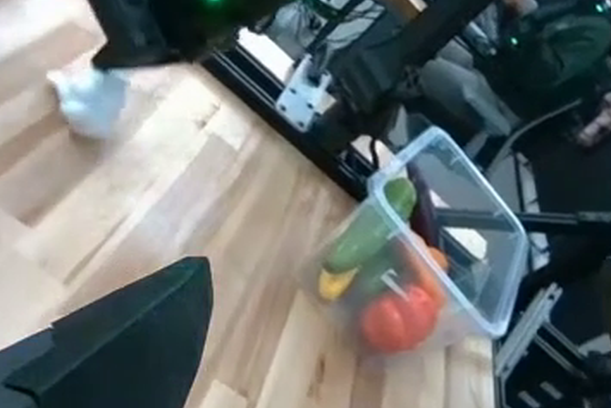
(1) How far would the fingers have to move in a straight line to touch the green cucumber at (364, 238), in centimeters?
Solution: 41.4 centimeters
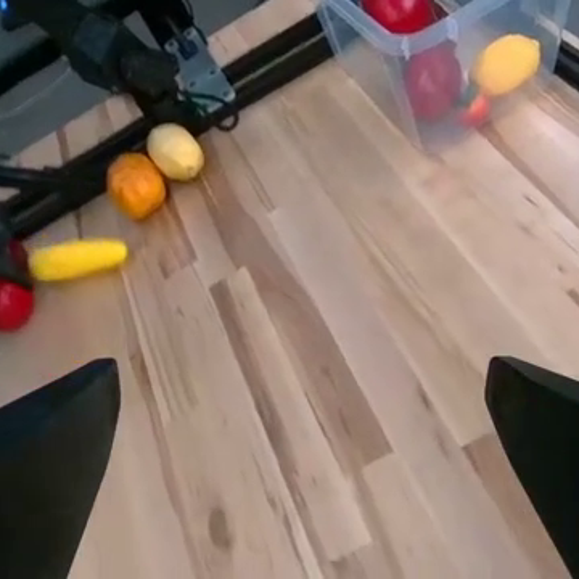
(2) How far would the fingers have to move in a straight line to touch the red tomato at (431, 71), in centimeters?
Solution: 39.9 centimeters
